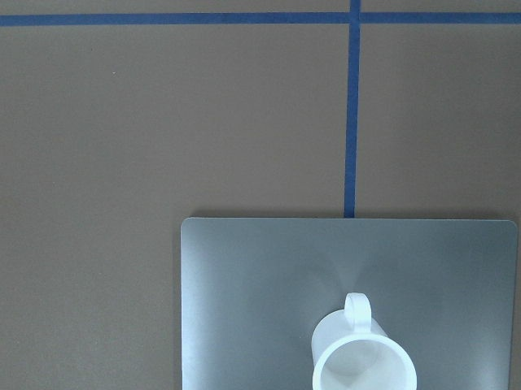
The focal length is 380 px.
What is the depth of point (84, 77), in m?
0.36
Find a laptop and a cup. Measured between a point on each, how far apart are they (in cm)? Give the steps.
Laptop: at (260, 293), depth ≈ 35.3 cm
Cup: at (363, 357), depth ≈ 33.8 cm
Gap in the image plane ≈ 10.7 cm
Depth gap = 35.3 - 33.8 = 1.5 cm
Total distance = √(gap in the image plane² + depth gap²) = √(10.7² + 1.5²) = 10.8 cm
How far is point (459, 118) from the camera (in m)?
0.34
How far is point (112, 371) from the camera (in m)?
0.37
